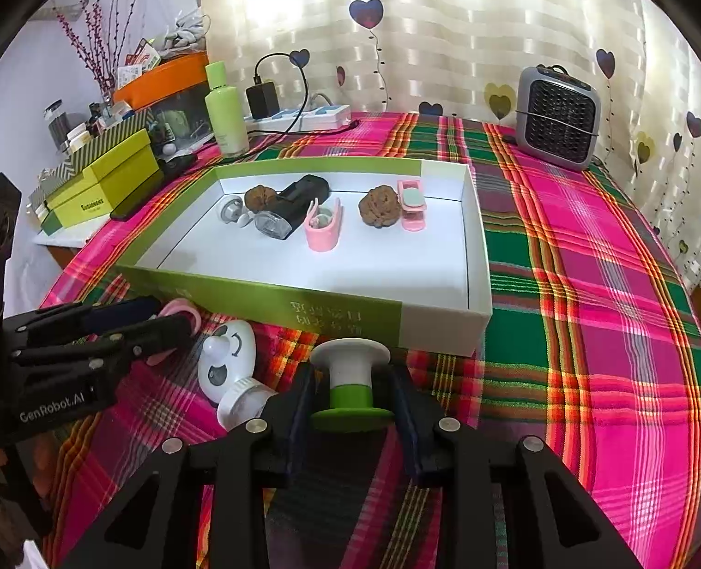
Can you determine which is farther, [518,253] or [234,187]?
[234,187]

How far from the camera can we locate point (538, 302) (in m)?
0.14

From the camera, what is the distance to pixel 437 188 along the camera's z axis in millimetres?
217

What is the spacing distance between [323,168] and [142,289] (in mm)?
177

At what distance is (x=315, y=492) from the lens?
3.71 inches

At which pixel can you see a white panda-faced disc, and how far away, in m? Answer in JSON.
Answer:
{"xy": [226, 355], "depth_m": 0.120}

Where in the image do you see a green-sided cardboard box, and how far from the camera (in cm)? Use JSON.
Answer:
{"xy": [268, 300], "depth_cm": 13.3}

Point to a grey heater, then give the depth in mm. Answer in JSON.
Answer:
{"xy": [557, 122], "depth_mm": 245}

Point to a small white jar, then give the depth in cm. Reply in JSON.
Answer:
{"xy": [245, 401], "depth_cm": 10.1}

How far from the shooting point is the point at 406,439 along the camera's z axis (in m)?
0.08

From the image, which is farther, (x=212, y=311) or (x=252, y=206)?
(x=252, y=206)

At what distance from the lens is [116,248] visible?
250 mm

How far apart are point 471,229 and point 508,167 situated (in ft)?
0.59

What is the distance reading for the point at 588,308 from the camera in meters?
0.14

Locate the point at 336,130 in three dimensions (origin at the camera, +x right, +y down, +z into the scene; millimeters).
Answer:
(-21, -238, 394)

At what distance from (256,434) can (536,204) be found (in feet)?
0.91

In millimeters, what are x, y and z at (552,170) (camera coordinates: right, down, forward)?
(258, -150, 275)

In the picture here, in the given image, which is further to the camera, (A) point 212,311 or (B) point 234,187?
(B) point 234,187

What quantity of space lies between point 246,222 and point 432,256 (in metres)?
0.15

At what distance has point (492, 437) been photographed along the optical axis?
100mm

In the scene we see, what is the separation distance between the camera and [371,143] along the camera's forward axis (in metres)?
0.33
